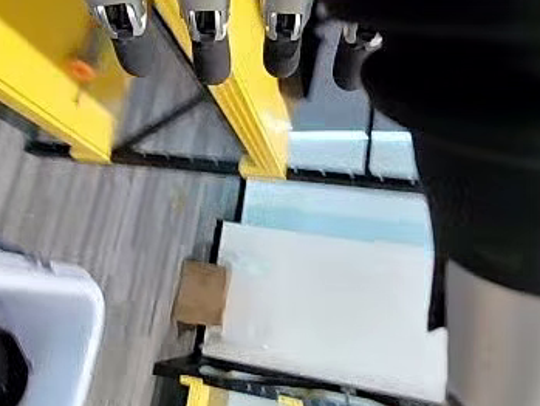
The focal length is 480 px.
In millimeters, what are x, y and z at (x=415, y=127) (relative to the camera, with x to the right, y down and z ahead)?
(21, -11, 73)

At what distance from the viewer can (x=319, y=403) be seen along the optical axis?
1.71 m

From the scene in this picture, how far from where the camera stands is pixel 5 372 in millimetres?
426

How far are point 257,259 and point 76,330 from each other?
155.8 cm

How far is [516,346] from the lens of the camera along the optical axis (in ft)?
0.28

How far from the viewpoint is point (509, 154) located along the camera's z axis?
6.4 cm

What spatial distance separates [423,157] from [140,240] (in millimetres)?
1395

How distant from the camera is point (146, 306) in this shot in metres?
1.49

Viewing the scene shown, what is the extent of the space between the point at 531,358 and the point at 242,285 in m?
1.91

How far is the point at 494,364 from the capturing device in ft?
0.30

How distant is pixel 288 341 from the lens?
1891 millimetres

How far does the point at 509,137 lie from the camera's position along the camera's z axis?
63mm

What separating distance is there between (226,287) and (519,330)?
170.5 cm

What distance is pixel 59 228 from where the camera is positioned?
1056mm

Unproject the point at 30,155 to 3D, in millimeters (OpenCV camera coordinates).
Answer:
(-482, -95, 943)

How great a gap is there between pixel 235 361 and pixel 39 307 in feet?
4.89

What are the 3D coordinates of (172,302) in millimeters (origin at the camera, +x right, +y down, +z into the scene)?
(-335, 340, 1657)

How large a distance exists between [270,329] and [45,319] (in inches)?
59.87
